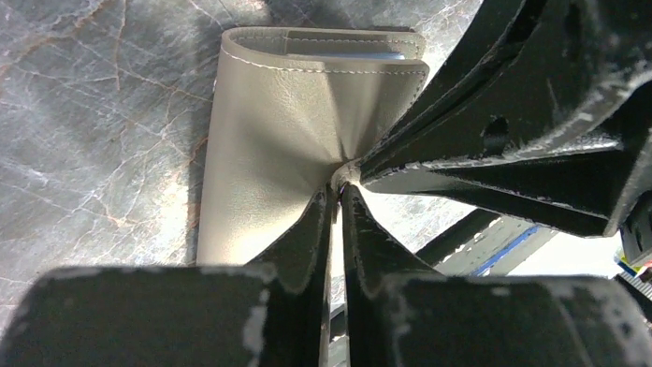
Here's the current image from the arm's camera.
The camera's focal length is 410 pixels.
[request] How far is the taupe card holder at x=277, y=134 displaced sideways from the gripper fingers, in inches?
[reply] It comes to 0.7 inches left.
